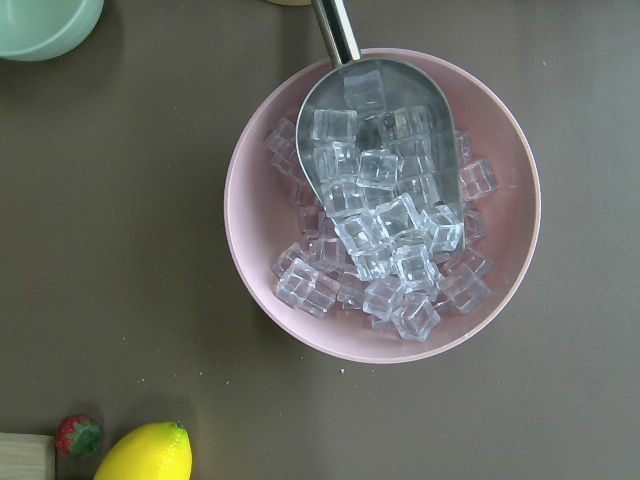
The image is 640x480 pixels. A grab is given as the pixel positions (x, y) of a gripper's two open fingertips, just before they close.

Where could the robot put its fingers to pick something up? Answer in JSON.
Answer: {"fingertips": [[66, 404], [104, 459]]}

